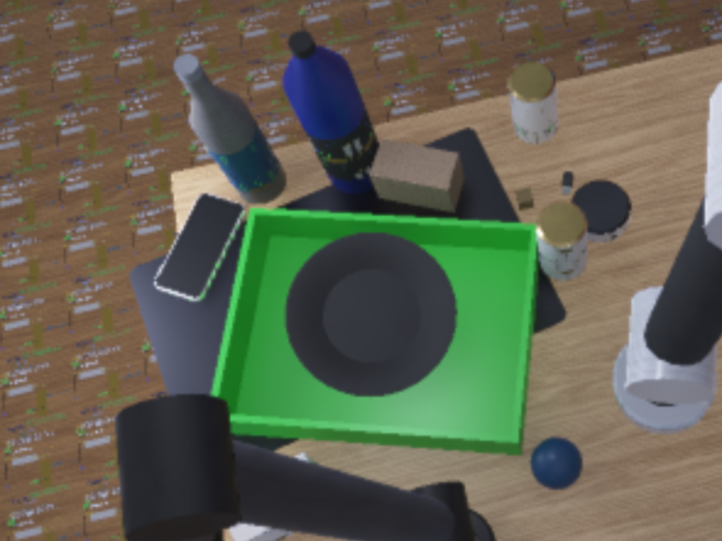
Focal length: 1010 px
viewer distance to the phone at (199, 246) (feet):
4.9
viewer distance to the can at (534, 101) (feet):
4.5
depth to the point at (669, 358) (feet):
3.5
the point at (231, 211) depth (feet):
5.0
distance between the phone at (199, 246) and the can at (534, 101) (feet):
1.7
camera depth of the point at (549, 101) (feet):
4.5
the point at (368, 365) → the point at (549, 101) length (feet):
1.4
